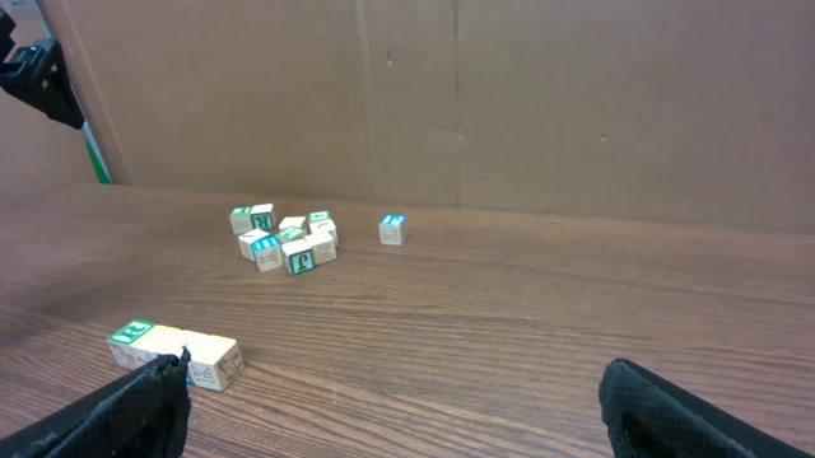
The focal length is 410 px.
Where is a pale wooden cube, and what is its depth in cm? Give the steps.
Position in the image: (321, 241)
Edges: (316, 232), (327, 261)
Size in the image = sqrt((327 - 316)^2 + (261 - 232)^2) = 31 px
Real size ≈ 4.0 cm
Distance = focal length * real size / size in the image = 410 * 4.0 / 31 = 52.9 cm
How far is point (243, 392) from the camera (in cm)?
34.1
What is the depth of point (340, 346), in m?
0.381
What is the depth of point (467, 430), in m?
0.292
